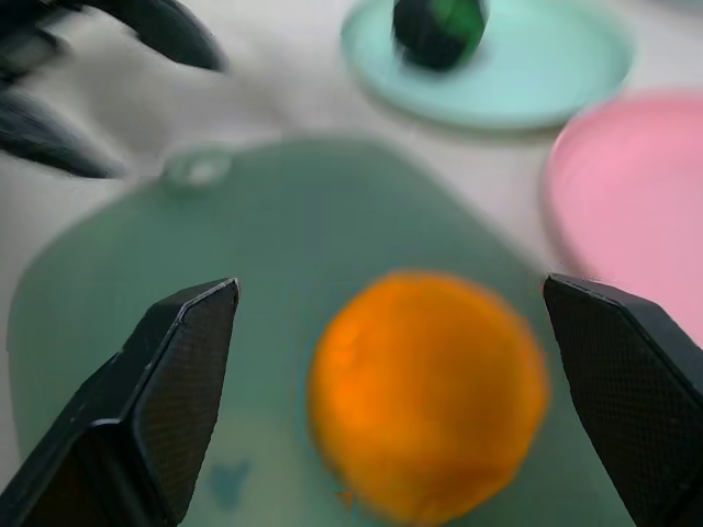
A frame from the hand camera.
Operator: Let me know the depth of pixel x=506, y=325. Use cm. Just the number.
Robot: 12.9
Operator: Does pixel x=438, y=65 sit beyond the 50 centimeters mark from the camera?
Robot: no
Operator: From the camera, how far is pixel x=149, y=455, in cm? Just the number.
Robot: 5.9
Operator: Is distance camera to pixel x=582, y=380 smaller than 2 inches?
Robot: no
